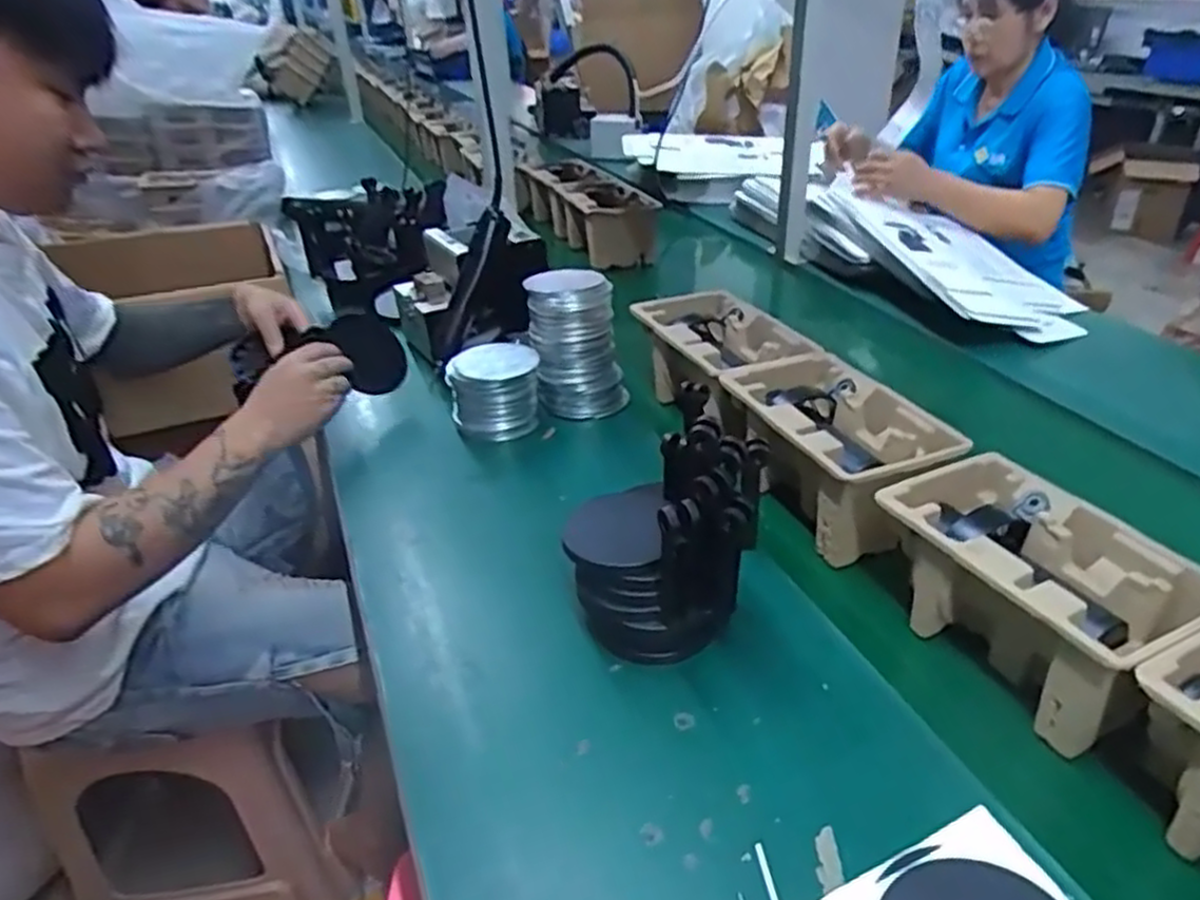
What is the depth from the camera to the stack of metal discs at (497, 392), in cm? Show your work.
Edges: (492, 342), (492, 441)
True size across the view ≈ 11.5 cm
Apparent size = 441 - 342 = 99 px
Focal length ≈ 770 px
Distance = focal length * true size / apparent size = 770 * 11.5 / 99 = 89.4 cm
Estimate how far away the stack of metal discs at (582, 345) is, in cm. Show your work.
Edges: (563, 269), (586, 420)
True size across the view ≈ 18.5 cm
Apparent size = sqrt((586 - 563)^2 + (420 - 269)^2) = 153 px
Distance = focal length * true size / apparent size = 770 * 18.5 / 153 = 93.1 cm
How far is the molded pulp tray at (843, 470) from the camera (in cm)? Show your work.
Edges: (724, 389), (887, 518)
True size across the view ≈ 20.8 cm
Apparent size = sqrt((887 - 724)^2 + (518 - 389)^2) = 208 px
Distance = focal length * true size / apparent size = 770 * 20.8 / 208 = 77.0 cm
